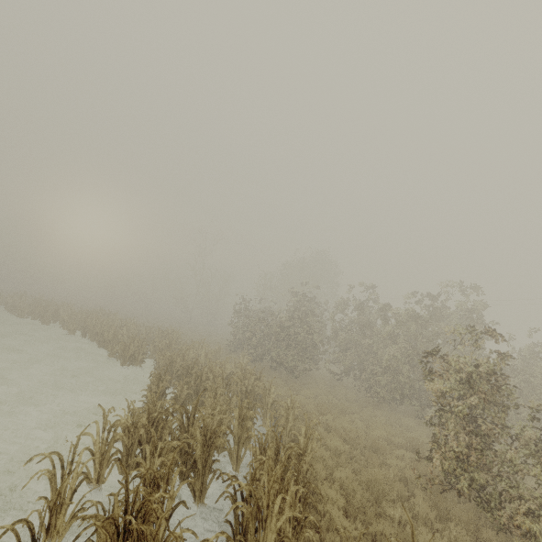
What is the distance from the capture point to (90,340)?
2055cm

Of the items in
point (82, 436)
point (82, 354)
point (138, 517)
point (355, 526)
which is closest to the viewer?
point (138, 517)

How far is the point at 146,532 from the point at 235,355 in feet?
65.4

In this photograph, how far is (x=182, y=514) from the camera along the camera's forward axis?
5991 mm

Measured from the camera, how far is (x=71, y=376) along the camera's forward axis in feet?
46.4

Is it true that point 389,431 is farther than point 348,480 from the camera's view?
Yes

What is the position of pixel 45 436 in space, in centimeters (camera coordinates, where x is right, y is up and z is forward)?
(-656, -484, 854)

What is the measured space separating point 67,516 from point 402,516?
23.1 ft

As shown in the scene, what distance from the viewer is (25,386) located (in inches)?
468

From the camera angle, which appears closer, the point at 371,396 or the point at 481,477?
the point at 481,477

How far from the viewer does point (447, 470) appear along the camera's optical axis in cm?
716

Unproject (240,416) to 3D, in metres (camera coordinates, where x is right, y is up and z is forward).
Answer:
(-0.81, -3.93, 7.93)

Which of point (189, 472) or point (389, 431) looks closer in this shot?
point (189, 472)

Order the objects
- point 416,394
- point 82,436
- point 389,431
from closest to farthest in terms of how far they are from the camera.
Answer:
point 82,436, point 389,431, point 416,394

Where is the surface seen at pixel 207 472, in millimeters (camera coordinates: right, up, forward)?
(-1340, -4284, 6267)

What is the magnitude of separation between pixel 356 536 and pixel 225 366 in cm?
908

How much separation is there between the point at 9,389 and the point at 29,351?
6.91 meters

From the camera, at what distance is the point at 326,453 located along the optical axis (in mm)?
8308

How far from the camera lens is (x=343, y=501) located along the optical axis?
6054mm
